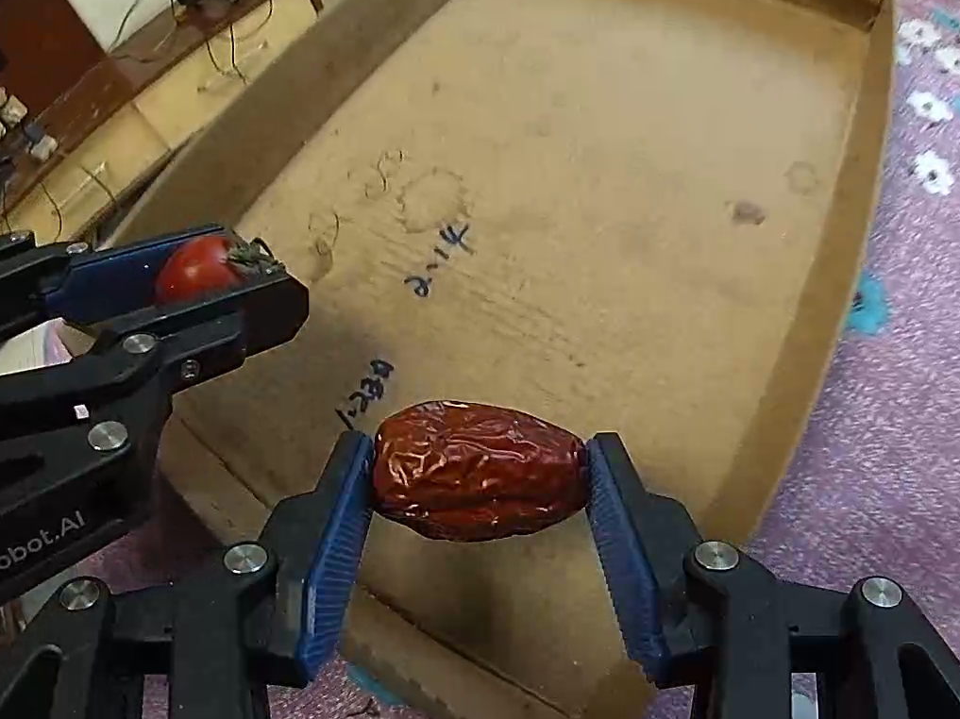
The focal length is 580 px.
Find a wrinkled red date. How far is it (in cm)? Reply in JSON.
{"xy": [478, 472], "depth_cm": 10.5}
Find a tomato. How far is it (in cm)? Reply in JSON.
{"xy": [194, 267], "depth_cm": 13.1}
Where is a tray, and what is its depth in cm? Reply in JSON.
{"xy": [872, 177], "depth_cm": 13.4}
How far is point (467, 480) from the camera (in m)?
0.10
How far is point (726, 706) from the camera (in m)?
0.05
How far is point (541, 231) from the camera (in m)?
0.18
